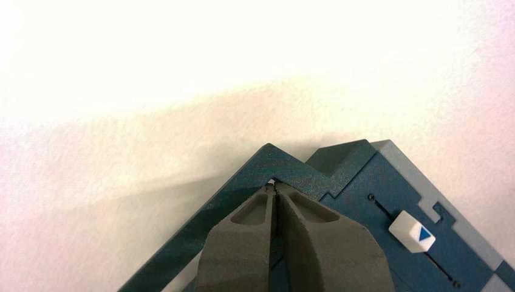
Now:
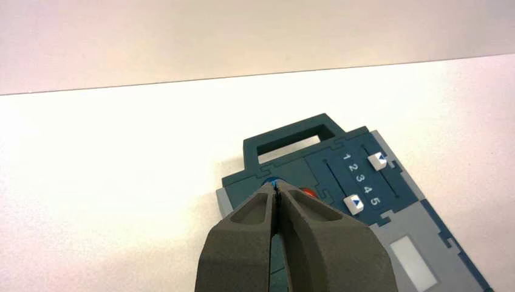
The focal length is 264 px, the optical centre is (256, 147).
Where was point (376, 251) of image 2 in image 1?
on the gripper
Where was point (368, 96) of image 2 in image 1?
out of view
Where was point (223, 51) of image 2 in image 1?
out of view
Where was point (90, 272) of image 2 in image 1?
out of view
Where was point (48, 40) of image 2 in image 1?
out of view
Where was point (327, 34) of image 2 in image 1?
out of view
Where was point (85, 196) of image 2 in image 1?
out of view
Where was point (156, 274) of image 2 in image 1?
out of view
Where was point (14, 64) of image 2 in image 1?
out of view
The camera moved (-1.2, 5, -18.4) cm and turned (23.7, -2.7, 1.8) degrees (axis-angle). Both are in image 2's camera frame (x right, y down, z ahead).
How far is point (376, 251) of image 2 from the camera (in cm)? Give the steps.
Match in image 1: it moves with the camera, so can't triangulate
Depth ≈ 7.1 cm
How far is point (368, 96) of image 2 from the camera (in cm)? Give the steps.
Match in image 1: out of view, so can't triangulate
Depth ≈ 48.0 cm
